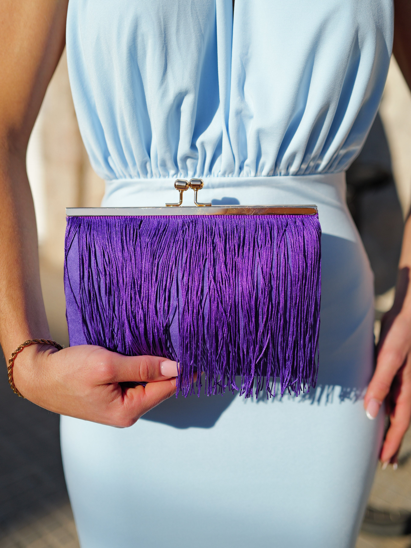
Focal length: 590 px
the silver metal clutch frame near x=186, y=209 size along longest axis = 7.7 in
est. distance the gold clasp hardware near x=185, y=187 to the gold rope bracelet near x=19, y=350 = 7.3 in
